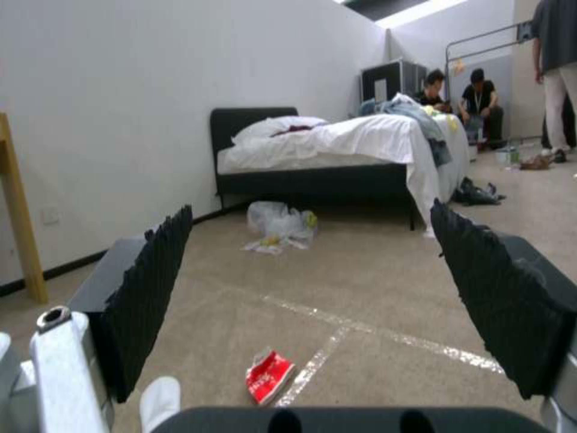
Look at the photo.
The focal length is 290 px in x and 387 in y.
(1) Where along the depth axis is the red wrapper at 269,376, counting from the camera?
Solution: 0.84m
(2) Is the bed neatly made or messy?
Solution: The bed is messy, with rumpled sheets and things piled on it.
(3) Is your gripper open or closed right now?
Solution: Your gripper is open.
(4) How far off is the spot at 314,218 from whoever took this picture?
Solution: 2.12m
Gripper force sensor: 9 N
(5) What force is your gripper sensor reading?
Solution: 9 N
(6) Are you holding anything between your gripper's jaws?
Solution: No, there is nothing held between the jaws.
